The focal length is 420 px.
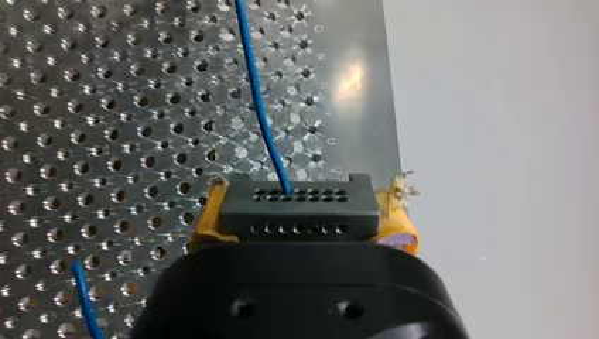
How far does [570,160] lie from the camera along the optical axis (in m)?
0.332

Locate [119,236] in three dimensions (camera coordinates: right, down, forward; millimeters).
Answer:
(-114, 39, 271)

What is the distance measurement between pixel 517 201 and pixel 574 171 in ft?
0.179

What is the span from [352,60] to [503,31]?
12.4 cm

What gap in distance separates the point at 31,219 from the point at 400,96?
259 millimetres

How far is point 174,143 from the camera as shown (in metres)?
0.279

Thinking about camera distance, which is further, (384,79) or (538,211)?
(538,211)

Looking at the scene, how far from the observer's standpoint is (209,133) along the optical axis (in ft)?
0.927

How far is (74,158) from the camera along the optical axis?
0.882ft

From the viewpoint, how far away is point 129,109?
27.5cm

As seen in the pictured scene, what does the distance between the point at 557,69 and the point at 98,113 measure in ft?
1.111

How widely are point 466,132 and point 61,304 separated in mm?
301

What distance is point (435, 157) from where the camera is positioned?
0.313 meters

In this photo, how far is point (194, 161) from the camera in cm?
28.0

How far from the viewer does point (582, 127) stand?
13.15 inches

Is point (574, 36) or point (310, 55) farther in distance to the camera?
point (574, 36)

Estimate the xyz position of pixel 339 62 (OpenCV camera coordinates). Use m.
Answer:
(0.029, -0.079, 0.300)

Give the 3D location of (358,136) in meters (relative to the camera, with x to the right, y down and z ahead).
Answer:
(0.043, -0.027, 0.300)

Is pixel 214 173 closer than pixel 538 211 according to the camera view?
Yes

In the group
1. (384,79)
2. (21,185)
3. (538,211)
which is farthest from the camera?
(538,211)

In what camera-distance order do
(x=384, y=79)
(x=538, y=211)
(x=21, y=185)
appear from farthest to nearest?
(x=538, y=211)
(x=384, y=79)
(x=21, y=185)

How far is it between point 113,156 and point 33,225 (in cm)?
6.4

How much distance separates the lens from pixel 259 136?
28.8 centimetres
